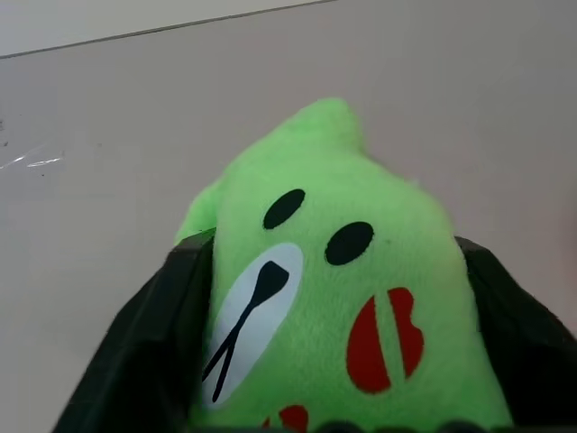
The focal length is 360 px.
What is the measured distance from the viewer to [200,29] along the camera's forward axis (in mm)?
158

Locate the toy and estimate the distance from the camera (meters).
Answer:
(315, 289), 0.067 meters

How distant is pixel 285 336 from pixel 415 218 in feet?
0.11

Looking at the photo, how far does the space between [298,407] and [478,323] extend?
4.0 centimetres

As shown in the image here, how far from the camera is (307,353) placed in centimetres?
6.3

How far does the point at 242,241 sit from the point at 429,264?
3.9cm

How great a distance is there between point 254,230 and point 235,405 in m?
0.03

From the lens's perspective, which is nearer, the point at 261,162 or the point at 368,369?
the point at 368,369

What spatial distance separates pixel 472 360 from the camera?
0.07 meters

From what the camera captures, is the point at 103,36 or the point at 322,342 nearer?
the point at 322,342

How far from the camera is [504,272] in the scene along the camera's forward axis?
74mm

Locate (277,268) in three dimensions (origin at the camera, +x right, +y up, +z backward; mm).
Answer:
(-2, -10, -71)

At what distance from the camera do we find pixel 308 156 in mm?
90

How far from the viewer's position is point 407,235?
6.9 cm

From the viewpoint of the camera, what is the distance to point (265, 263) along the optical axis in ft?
0.24

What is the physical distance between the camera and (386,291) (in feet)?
0.21

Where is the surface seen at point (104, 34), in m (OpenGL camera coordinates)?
(-0.083, 0.083, -0.158)
